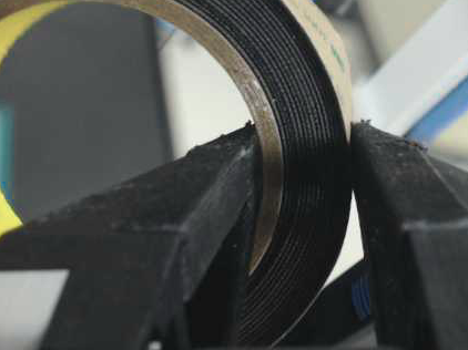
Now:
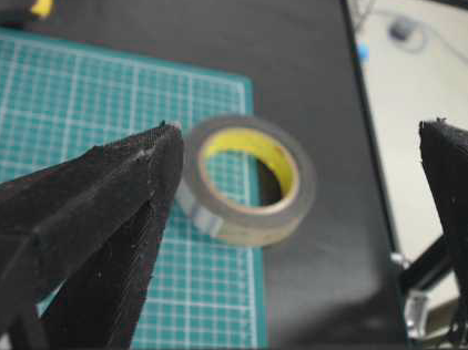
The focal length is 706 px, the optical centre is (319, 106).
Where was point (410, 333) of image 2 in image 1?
out of view
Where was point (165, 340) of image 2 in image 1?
out of view
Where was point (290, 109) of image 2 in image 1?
[55, 162]
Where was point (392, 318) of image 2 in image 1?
out of view
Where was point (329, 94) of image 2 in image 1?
[115, 138]
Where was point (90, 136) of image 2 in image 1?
out of view
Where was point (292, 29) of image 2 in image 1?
[71, 46]
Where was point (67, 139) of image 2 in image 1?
out of view
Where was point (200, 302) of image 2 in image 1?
out of view
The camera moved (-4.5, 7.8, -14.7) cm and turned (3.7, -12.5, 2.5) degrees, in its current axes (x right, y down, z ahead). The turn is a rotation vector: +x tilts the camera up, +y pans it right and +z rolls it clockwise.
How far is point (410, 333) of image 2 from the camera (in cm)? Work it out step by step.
Same point in image 1: out of view, so can't triangulate
Depth ≈ 57.5 cm
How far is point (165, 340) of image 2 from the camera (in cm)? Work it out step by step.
Same point in image 1: out of view, so can't triangulate
Depth ≈ 48.3 cm
